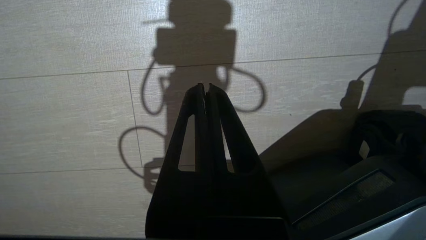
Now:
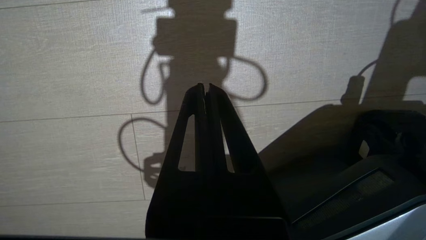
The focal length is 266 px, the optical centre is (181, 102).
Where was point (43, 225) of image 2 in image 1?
[35, 195]
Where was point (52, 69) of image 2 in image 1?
[43, 20]
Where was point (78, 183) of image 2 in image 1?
[71, 149]
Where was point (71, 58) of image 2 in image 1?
[63, 8]
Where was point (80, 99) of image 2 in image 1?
[73, 54]
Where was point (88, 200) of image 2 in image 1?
[82, 168]
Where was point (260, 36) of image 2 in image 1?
out of view
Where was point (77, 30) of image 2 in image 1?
out of view
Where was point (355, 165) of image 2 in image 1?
on the gripper
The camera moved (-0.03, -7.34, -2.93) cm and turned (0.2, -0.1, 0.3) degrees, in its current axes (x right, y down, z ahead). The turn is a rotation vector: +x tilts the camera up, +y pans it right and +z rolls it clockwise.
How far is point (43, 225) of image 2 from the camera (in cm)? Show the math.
In image 1: (35, 195)
Lens distortion: small
Without the rotation = (35, 195) rotated by (-0.2, 0.1, -0.3) degrees = (36, 197)
Shift in y = 197 - 225 = -28 px
Pixels from centre = 197 - 102 = 95 px
Depth = (focal length * move down - pixels from centre * move ahead) / shift = (266 * (-7.34) - 95 * (-2.93)) / (-28) = (-1952.44 - (-278.35)) / (-28) = -1674.09 / (-28) = 59.8 cm
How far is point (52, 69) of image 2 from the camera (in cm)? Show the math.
In image 1: (43, 20)
Lens distortion: small
Without the rotation = (43, 20) rotated by (-0.2, 0.1, -0.3) degrees = (43, 22)
Shift in y = 22 - 69 = -47 px
Pixels from centre = 22 - 102 = -80 px
Depth = (focal length * move down - pixels from centre * move ahead) / shift = (266 * (-7.34) - (-80) * (-2.93)) / (-47) = (-1952.44 - 234.4) / (-47) = -2186.84 / (-47) = 46.5 cm
